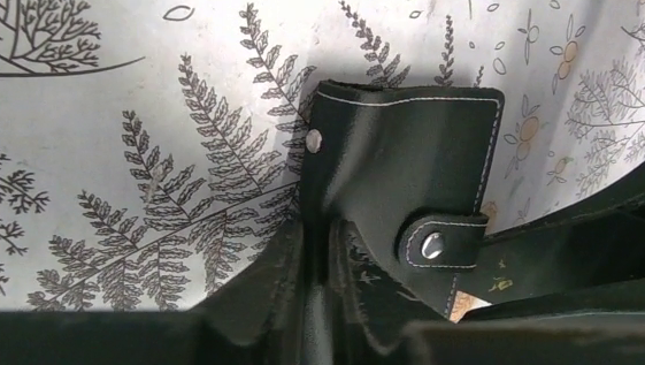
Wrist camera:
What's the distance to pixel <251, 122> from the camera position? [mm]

about 130 millimetres

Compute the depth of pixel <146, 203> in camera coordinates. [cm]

about 12.1 centimetres

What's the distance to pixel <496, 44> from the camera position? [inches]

about 6.9 inches

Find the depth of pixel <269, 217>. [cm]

about 14.6 centimetres

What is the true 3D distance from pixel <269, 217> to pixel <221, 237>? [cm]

about 1.5 centimetres

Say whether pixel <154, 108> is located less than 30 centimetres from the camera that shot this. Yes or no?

yes

